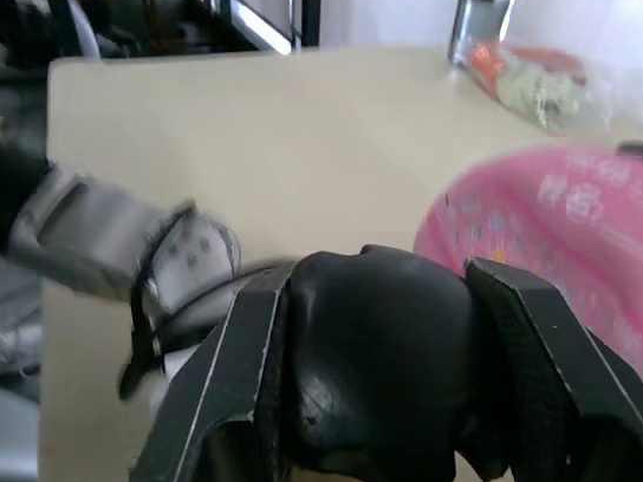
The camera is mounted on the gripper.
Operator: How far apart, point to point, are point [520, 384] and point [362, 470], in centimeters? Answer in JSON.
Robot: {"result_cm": 2.6}
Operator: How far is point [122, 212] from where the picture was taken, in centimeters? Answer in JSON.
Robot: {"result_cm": 27.0}
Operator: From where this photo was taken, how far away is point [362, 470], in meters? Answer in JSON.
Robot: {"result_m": 0.064}
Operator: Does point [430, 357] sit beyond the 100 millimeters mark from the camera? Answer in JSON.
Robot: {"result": false}
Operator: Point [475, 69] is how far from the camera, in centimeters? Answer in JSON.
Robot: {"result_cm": 70.5}
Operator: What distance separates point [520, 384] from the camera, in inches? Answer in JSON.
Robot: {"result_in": 2.6}
